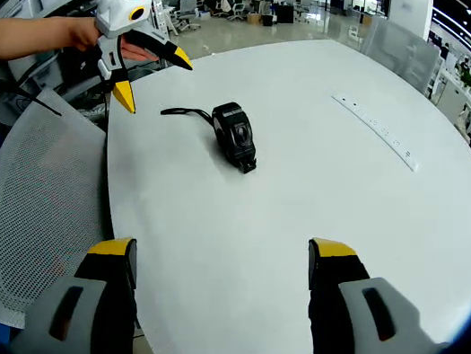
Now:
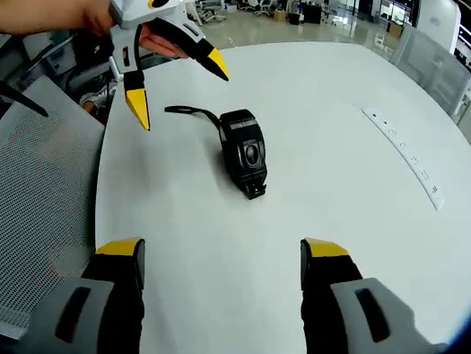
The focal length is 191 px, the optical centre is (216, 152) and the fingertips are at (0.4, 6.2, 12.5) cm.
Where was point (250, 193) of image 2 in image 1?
[243, 168]
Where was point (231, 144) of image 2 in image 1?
[224, 129]
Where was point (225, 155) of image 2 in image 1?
[220, 142]
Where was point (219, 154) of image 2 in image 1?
[214, 142]
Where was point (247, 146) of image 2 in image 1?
[237, 127]
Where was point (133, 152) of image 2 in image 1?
[135, 150]
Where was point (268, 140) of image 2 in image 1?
[253, 127]
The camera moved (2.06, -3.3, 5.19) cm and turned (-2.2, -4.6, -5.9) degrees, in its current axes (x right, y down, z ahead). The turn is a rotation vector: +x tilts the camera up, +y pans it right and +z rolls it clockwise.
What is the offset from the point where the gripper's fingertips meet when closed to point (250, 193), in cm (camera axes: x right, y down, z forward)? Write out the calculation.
Same point in image 1: (243, 168)
Lens distortion: small
With the camera's turn undone = (243, 168) rotated by (2.2, 4.6, 5.9) degrees = (257, 164)
Disparity in y = 164 - 193 = -29 px
Pixels from centre = 164 - 152 = 12 px
Depth = (focal length × move down - pixels from centre × move ahead) / disparity = (191 × (-3.3) - 12 × 5.19) / (-29) = (-630.3 - 62.28) / (-29) = -692.58 / (-29) = 23.9 cm
Right of the camera ≈ 4.4 cm
Down from the camera ≈ 5.3 cm
From the fingertips = (right, down, depth) - fingertips = (4.4, 5.3, 23.9) - (0.4, 6.2, 12.5) = (4.0, -0.9, 11.4) cm
Is that point where the fingertips would close? no
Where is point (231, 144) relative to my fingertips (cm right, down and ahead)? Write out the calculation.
Same point in image 1: (224, 129)
Lens distortion: small
With the camera's turn undone = (224, 129) rotated by (2.2, 4.6, 5.9) degrees = (242, 123)
Disparity in y = 123 - 144 = -21 px
Pixels from centre = 123 - 152 = -29 px
Depth = (focal length × move down - pixels from centre × move ahead) / disparity = (191 × (-3.3) - (-29) × 5.19) / (-21) = (-630.3 - (-150.51)) / (-21) = -479.79 / (-21) = 22.8 cm
Right of the camera = (x - centre x) × depth / focal length = (231 - 216) × 22.8 / 191 = 1.8 cm
Down from the camera = (y - centre y) × depth / focal length = (144 - 152) × 22.8 / 191 = -1.0 cm
From the fingertips = (right, down, depth) - fingertips = (1.8, -1.0, 22.8) - (0.4, 6.2, 12.5) = (1.4, -7.2, 10.3) cm
Is that point where the fingertips would close? no
